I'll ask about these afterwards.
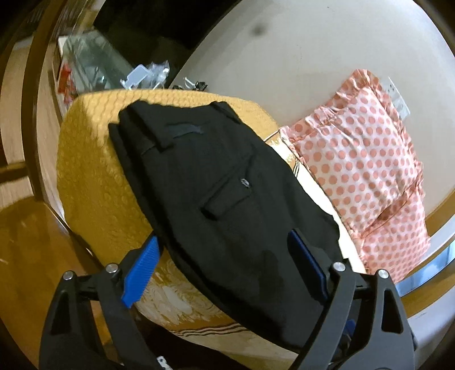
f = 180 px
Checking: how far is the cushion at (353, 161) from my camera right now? 431 mm
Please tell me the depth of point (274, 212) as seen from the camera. 177 mm
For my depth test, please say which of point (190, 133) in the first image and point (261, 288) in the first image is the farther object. point (190, 133) in the first image
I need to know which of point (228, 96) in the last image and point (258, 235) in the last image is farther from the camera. point (228, 96) in the last image
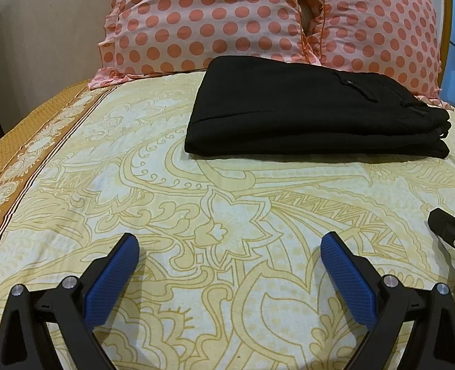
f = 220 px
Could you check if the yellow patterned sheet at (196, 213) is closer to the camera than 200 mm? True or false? true
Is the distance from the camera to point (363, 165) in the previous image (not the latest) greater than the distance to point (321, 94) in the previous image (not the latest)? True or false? false
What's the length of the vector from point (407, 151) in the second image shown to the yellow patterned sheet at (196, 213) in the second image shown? 223 mm
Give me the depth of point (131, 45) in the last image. 346 mm
